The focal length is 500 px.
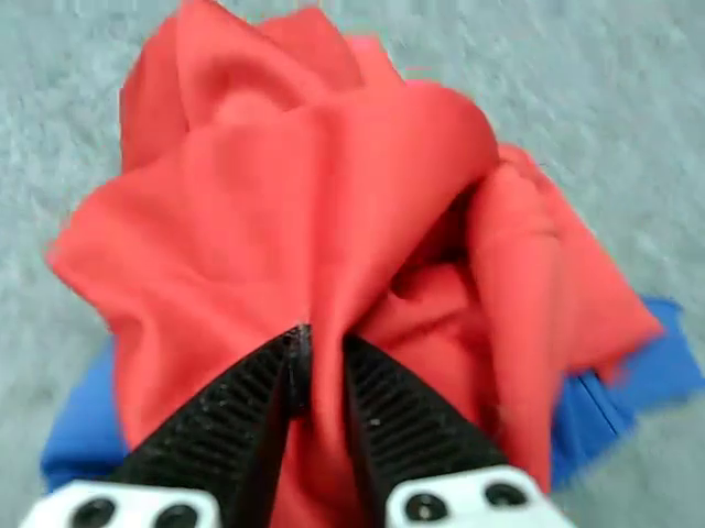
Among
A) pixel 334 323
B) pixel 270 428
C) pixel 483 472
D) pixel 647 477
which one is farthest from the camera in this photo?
pixel 647 477

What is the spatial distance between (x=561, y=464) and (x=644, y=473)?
43 mm

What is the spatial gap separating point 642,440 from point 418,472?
14.8cm

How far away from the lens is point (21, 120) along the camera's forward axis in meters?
0.218

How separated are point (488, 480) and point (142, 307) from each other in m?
0.109

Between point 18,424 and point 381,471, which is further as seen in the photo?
point 18,424

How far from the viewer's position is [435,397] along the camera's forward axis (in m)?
0.101

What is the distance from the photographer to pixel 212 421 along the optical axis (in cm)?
9.4

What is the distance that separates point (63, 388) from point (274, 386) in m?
0.126

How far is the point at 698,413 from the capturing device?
189 millimetres

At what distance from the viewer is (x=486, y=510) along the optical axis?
7.1 cm

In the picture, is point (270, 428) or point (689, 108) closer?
point (270, 428)

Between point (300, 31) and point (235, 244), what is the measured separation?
10.3 cm

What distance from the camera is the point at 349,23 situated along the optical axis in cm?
23.8

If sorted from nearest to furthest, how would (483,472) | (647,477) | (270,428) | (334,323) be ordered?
(483,472) < (270,428) < (334,323) < (647,477)

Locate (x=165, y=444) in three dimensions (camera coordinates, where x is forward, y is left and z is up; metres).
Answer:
(0.087, 0.030, -0.033)

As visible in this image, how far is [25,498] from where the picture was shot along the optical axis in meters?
0.183

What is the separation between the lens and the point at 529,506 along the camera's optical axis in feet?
0.237

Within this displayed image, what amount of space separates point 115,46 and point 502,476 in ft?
0.758

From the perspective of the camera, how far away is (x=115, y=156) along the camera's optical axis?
0.699 feet

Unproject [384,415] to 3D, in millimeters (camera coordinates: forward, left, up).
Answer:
(95, -9, -30)

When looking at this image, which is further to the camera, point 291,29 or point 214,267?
point 291,29

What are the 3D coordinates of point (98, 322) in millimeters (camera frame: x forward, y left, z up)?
(196, 93, -25)
